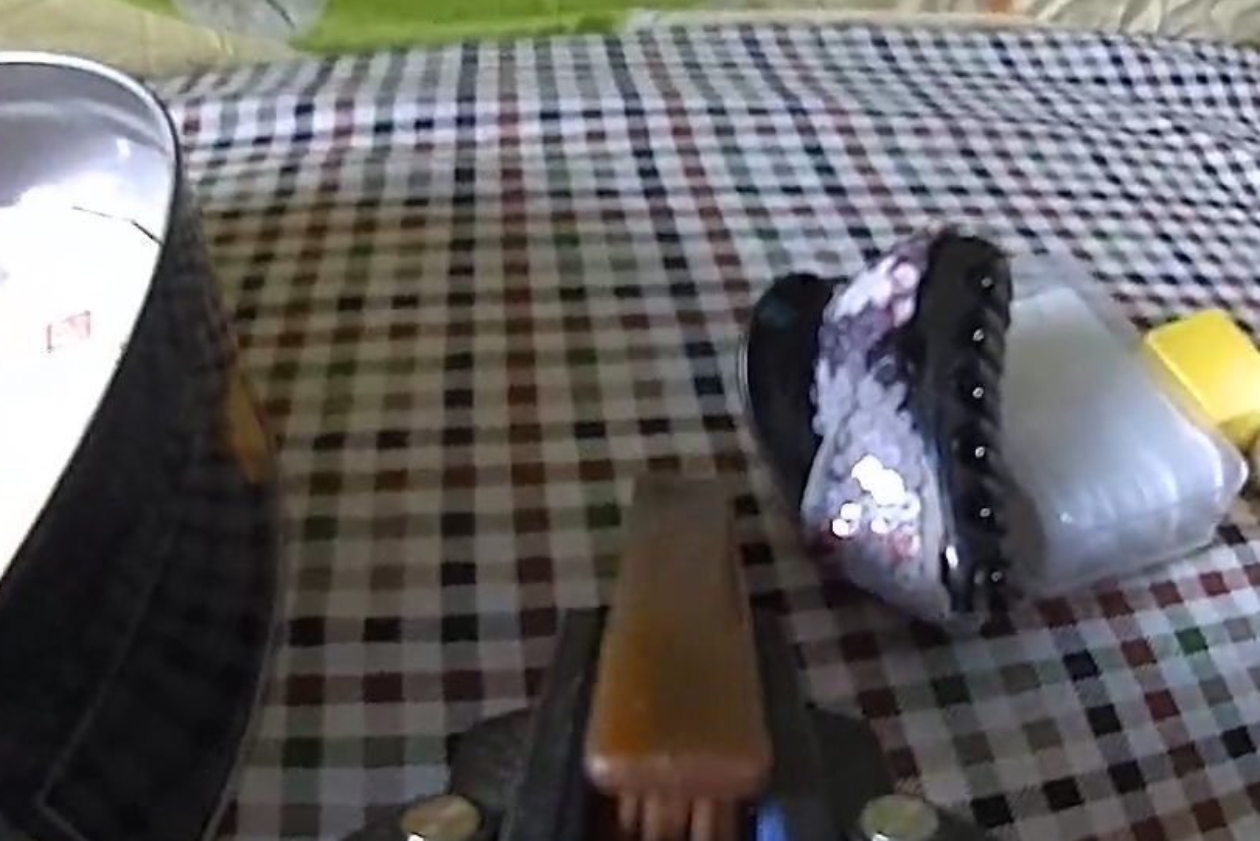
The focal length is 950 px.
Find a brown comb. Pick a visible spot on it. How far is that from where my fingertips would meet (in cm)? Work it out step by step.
Where the fingertips would meet: pixel (669, 648), depth ≈ 13.1 cm
Brown comb: pixel (678, 725), depth ≈ 9.1 cm
Ahead = object depth − fingertip depth = 9.1 − 13.1 = -4.0 cm
Right of the fingertips ≈ 0.1 cm
Down from the fingertips ≈ -0.3 cm
Distance = √(ahead² + right² + down²) = √((-4.0)² + 0.1² + (-0.3)²) = 4.0 cm
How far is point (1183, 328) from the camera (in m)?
0.20
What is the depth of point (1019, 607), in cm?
17.3
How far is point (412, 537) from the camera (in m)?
0.18
